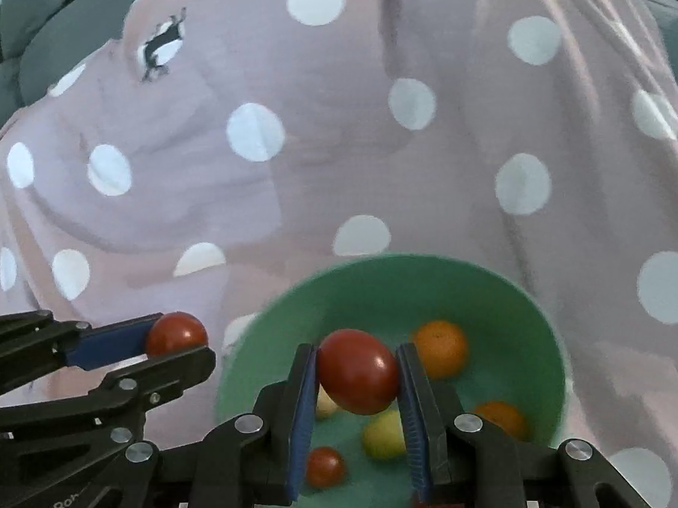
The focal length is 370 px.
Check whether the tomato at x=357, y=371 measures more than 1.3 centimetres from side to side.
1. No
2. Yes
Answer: 2
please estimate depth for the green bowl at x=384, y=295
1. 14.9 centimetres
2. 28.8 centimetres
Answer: 2
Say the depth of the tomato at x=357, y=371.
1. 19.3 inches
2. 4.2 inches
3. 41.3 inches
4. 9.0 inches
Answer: 2
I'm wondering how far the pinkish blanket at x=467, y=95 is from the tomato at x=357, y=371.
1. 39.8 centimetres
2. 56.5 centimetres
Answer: 1
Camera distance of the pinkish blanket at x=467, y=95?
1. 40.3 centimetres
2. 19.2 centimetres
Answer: 1
